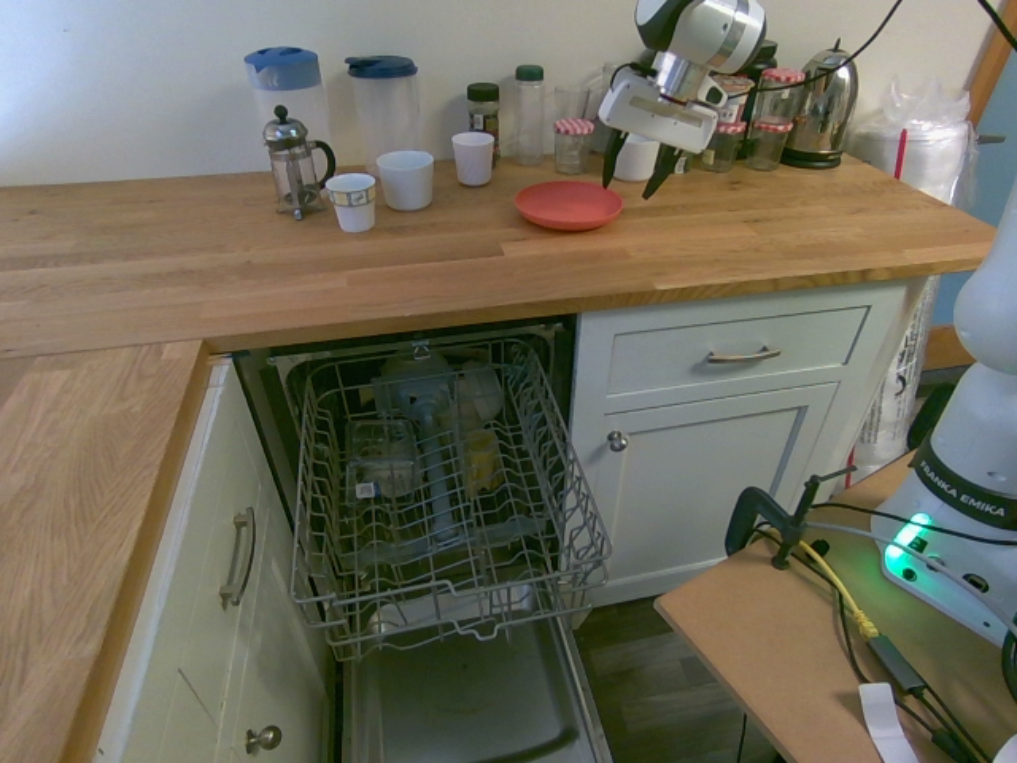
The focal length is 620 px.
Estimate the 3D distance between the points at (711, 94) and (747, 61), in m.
0.121
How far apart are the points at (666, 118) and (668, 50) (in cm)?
15.5
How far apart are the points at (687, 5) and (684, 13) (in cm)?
1.3
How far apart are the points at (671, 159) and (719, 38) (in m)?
0.239
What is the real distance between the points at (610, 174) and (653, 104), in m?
0.124
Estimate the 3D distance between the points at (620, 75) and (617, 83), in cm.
1.2
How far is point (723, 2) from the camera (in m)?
0.817
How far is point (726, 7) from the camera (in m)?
0.819
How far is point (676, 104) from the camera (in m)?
0.980
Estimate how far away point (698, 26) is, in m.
0.820
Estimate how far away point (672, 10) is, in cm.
79.5
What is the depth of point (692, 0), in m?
0.775
